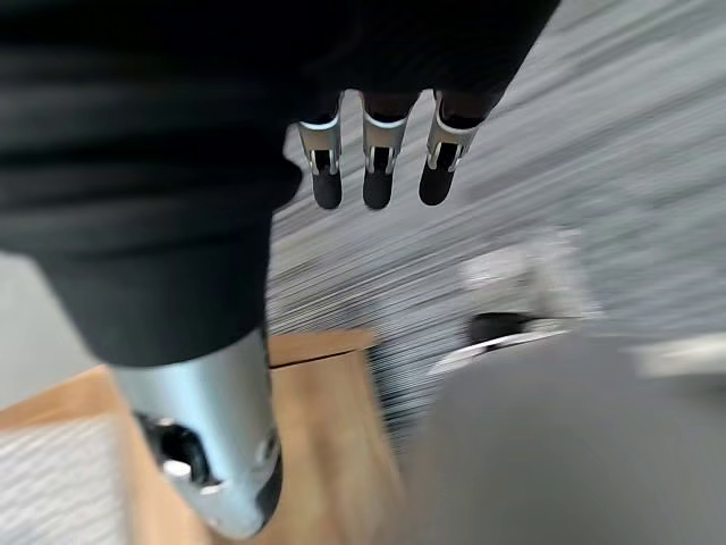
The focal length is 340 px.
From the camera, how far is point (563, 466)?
160mm

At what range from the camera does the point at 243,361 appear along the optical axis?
8.6 cm

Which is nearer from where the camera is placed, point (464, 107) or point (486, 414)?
point (464, 107)

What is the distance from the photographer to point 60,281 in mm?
63

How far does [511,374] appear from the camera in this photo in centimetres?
22.5

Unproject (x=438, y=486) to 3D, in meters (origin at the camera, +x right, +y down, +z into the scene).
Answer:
(0.046, 0.108, 0.185)

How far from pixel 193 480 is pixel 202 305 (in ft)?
0.244

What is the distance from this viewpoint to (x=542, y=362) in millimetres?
223

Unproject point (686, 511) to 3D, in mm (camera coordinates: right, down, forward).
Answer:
(128, 87, 127)

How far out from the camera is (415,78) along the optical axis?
0.236 ft

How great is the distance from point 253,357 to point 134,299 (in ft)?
0.107

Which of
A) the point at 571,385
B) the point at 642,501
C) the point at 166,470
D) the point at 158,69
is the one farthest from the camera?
the point at 571,385

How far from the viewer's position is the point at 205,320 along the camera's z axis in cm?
7.4

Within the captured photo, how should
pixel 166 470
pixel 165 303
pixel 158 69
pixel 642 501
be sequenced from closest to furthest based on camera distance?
pixel 158 69 → pixel 165 303 → pixel 166 470 → pixel 642 501

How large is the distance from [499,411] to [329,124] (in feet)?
0.596

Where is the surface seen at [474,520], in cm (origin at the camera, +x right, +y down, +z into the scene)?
(5.6, 10.8, 15.8)

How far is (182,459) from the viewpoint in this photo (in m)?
0.093

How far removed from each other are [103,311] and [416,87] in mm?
80

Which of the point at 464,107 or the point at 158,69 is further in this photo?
the point at 464,107

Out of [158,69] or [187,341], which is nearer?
[158,69]

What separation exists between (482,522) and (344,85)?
0.182 meters

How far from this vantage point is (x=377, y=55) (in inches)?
2.52

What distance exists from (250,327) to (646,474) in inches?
6.95
